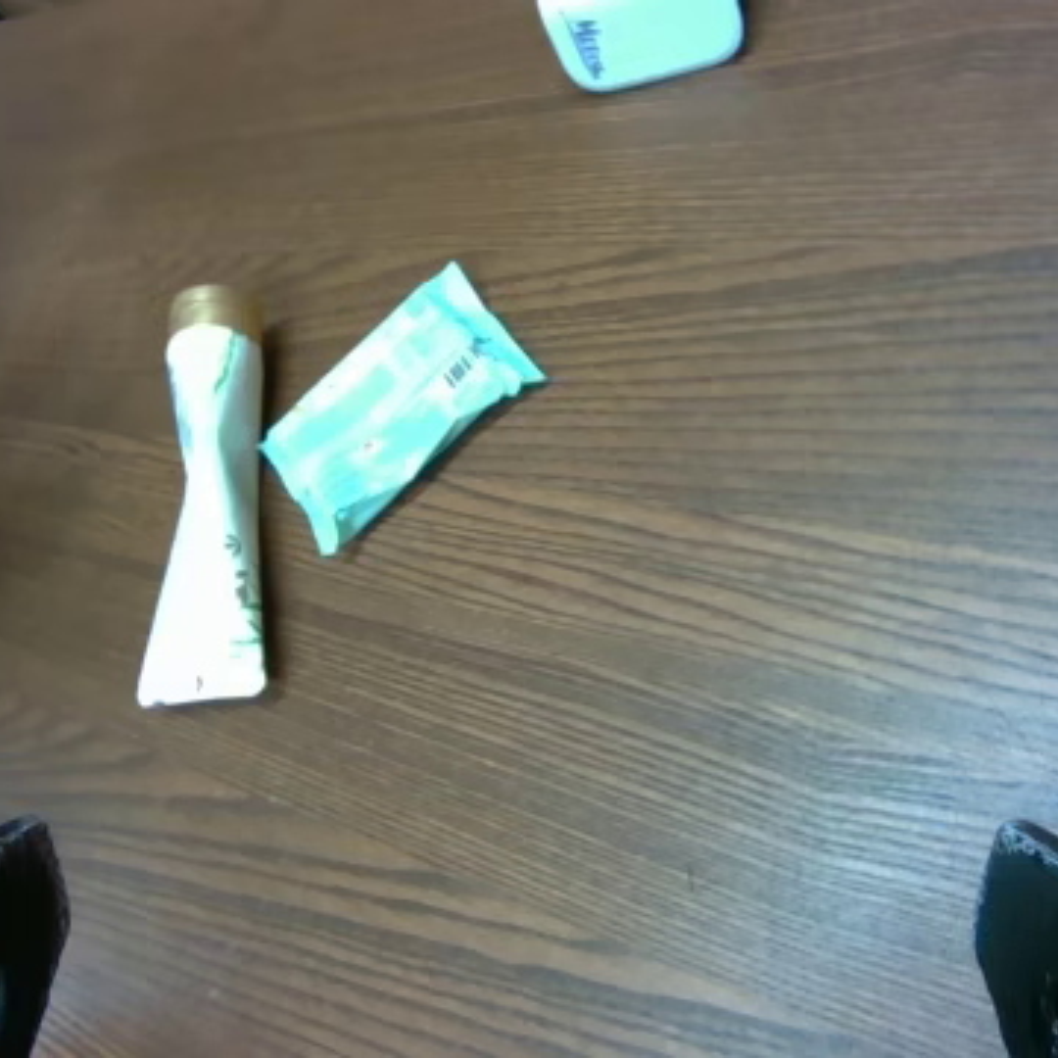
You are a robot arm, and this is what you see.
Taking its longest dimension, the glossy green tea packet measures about 12.5 cm.
